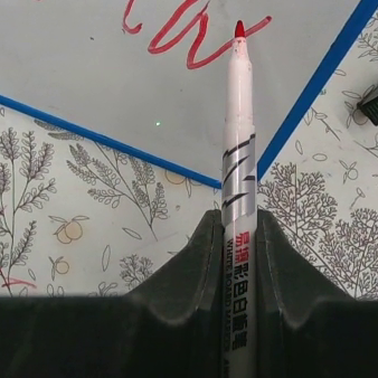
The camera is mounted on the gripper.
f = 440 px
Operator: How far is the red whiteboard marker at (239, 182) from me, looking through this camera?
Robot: 121 millimeters.
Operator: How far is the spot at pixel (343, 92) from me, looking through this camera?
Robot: 217 millimeters.
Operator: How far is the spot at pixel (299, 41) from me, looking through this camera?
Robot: 146 millimeters.
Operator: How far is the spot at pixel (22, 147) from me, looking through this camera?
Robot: 230 millimeters.
